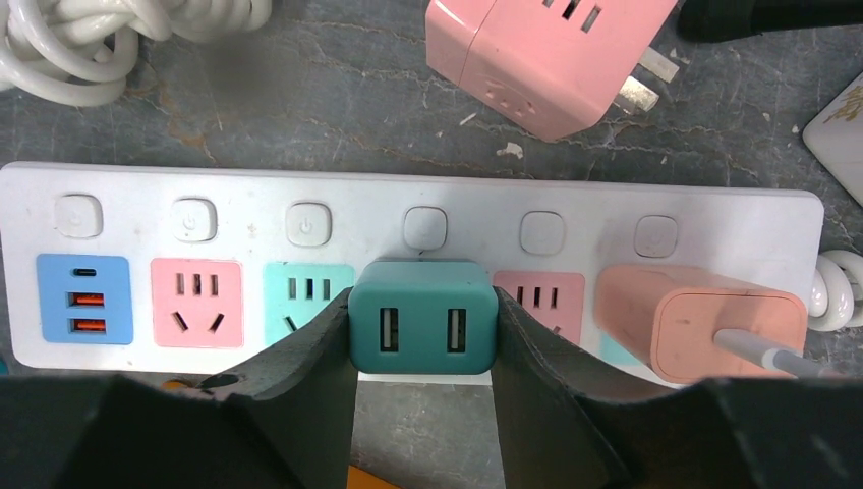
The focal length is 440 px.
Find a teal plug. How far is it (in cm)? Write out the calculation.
Pixel: (422, 331)
Endpoints: (349, 316), (498, 316)
Apparent size = 498 - 349 = 149 px
Actual size ≈ 3.9 cm
Distance from the camera = focal length * actual size / apparent size = 440 * 3.9 / 149 = 11.5 cm
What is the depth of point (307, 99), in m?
0.181
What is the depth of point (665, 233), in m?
0.157
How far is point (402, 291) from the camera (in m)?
0.116
